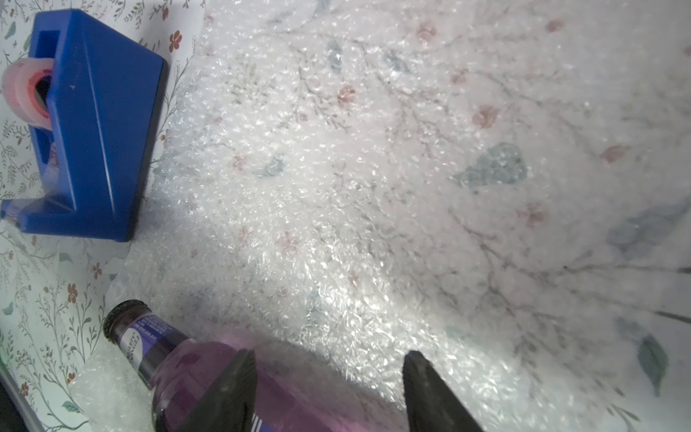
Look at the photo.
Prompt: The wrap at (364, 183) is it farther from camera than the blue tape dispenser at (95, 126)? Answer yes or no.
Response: No.

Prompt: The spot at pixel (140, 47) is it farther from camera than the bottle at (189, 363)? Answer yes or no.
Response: Yes.

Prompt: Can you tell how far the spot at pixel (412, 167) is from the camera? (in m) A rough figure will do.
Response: ~0.15 metres.

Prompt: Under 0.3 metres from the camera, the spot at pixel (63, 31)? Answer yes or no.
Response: Yes.

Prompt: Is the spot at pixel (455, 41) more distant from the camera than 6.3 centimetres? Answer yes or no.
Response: Yes.

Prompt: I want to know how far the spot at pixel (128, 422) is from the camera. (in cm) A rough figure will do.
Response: ~22 centimetres.

